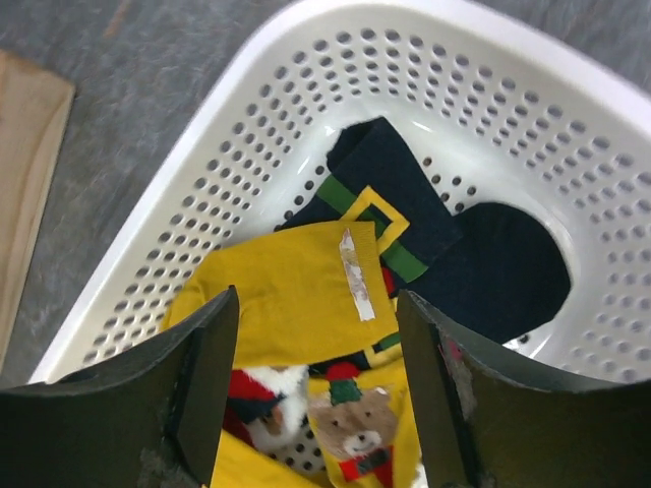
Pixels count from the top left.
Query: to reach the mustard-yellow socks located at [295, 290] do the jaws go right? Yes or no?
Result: No
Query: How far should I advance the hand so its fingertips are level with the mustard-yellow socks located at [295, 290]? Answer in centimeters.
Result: Looks like 5.5 cm.
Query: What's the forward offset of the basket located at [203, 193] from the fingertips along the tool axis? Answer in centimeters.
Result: 8.1 cm.
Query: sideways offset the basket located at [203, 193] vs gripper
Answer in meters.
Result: Maybe 0.063 m left.
